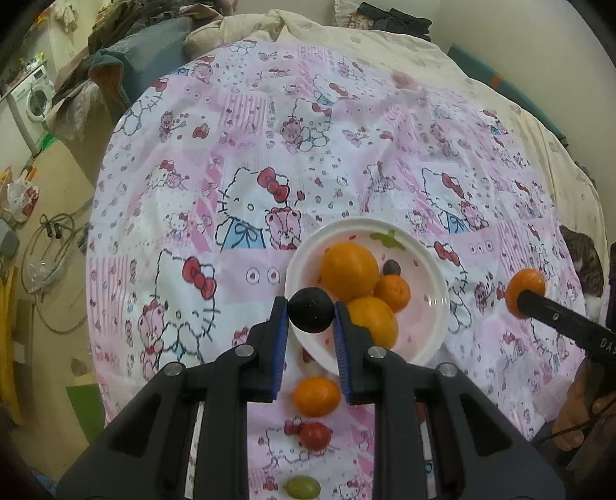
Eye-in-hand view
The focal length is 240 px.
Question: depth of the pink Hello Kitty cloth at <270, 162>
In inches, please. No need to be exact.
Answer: It's about 13 inches away.

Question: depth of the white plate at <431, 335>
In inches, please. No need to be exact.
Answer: It's about 9 inches away.

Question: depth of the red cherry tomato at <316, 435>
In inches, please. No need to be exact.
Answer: It's about 7 inches away.

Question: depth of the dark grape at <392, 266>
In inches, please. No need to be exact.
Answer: It's about 11 inches away.

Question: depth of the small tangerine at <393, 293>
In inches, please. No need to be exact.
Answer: It's about 9 inches away.

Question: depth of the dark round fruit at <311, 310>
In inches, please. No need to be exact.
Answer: It's about 4 inches away.

